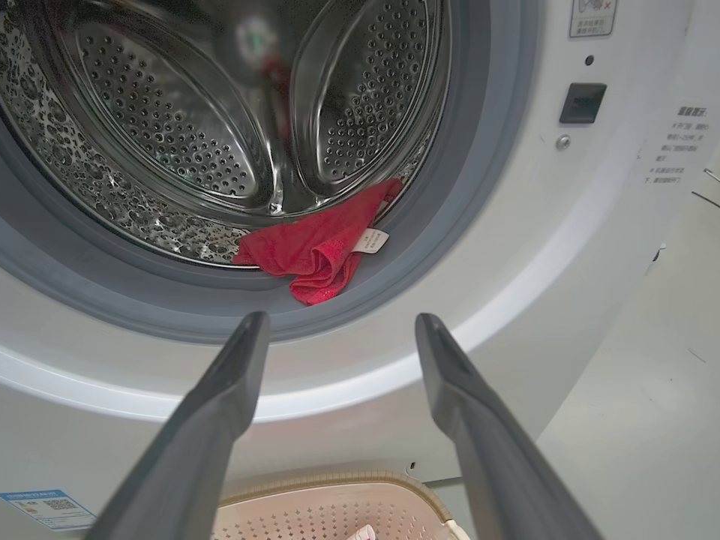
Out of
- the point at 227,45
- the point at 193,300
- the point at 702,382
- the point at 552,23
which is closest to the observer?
the point at 552,23

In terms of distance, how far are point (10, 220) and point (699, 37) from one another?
37.7 cm

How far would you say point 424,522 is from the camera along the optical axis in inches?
14.14

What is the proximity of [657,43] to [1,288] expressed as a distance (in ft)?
1.293

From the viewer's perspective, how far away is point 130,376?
0.272m

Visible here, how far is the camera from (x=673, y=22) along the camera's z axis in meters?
0.173

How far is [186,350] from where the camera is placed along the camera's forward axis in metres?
0.274

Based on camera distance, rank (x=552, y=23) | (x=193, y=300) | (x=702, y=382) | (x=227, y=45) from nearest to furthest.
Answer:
(x=552, y=23), (x=193, y=300), (x=227, y=45), (x=702, y=382)

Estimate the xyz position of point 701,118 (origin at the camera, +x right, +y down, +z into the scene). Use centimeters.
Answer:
(18.8, -8.4, 20.3)

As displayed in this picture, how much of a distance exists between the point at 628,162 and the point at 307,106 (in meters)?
0.406

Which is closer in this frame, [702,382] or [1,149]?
[1,149]

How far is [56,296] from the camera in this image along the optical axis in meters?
0.230

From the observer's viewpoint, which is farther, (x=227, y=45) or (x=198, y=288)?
(x=227, y=45)

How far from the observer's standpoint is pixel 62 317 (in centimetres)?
23.8

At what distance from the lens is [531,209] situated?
0.239m

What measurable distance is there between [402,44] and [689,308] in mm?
824

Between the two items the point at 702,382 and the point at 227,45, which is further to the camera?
the point at 702,382

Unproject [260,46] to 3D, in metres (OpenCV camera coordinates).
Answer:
(-0.123, -0.277, 0.458)

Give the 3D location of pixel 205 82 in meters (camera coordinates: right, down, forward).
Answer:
(-0.204, -0.249, 0.486)

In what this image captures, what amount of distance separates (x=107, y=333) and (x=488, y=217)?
0.275m

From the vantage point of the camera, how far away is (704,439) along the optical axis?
0.573 metres

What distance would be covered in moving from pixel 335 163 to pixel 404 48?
0.587 ft

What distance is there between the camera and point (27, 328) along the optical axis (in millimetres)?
237
